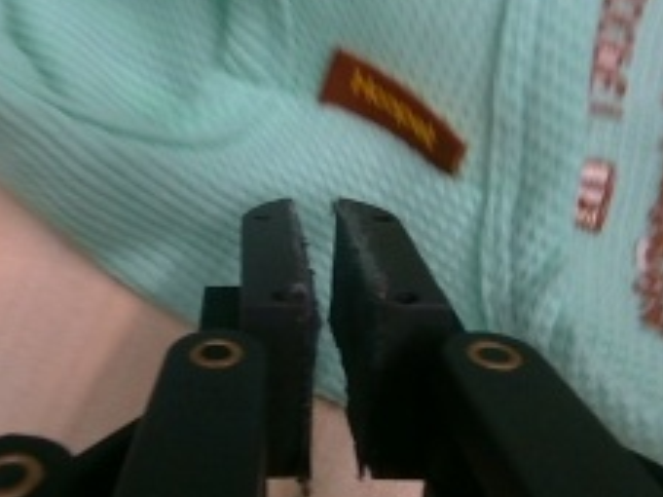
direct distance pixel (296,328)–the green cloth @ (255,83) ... 5.7 centimetres
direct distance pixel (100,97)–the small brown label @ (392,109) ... 5.2 centimetres
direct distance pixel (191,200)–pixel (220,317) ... 2.6 centimetres
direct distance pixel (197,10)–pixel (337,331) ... 6.8 centimetres
